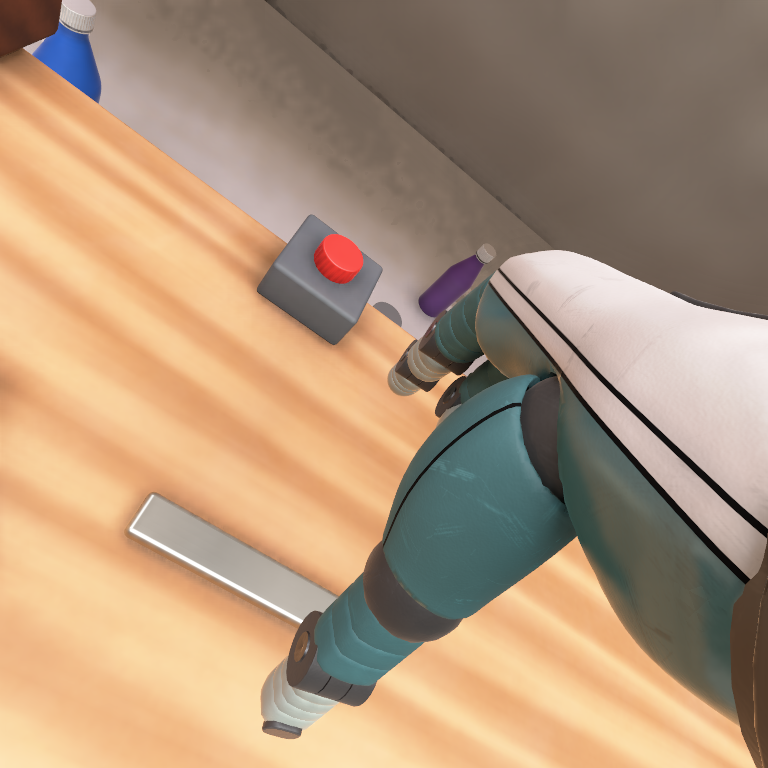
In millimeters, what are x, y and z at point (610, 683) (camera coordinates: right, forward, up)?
(143, 353, -190)

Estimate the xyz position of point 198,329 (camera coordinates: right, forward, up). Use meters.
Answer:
(-0.102, 0.307, 0.030)

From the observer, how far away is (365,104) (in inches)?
46.48

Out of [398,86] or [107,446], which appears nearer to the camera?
[107,446]

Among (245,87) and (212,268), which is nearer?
(212,268)

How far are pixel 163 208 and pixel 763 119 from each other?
48.48 inches

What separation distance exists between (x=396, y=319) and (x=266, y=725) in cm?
43.3

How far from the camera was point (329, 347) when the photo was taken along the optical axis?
354 mm

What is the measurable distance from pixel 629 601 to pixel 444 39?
1315 millimetres

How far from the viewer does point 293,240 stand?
33.7 cm

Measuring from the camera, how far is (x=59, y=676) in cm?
20.5

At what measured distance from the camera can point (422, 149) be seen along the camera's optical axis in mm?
1226

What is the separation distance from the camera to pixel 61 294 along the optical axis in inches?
10.75

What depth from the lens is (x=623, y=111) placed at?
3.782ft

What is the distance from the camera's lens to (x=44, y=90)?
324mm

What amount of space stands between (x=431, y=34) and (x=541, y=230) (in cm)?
50.7

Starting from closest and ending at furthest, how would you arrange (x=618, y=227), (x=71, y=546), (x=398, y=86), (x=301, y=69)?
(x=71, y=546) → (x=301, y=69) → (x=398, y=86) → (x=618, y=227)

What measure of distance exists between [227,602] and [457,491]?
195 mm

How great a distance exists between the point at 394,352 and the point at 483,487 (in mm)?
298

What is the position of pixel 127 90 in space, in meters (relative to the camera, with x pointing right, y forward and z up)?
(-0.377, 0.820, 0.431)

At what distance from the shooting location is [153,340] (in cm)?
28.9

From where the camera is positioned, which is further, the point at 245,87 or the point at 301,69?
the point at 301,69

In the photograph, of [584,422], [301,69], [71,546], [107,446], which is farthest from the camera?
[301,69]
